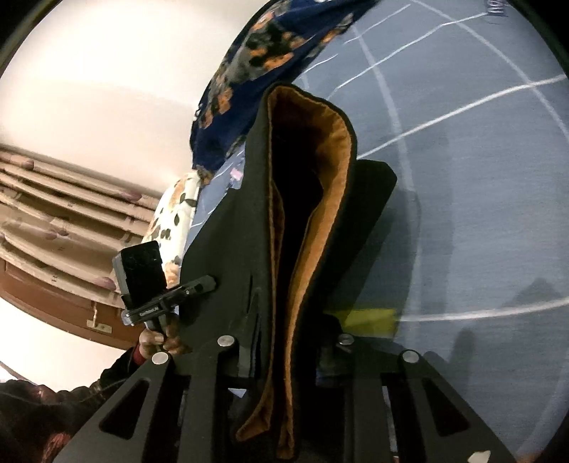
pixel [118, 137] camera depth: 70.4 cm
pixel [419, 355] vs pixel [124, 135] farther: pixel [124, 135]
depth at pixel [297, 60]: 28.5 cm
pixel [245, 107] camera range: 39.5 cm
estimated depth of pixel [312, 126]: 9.1 cm
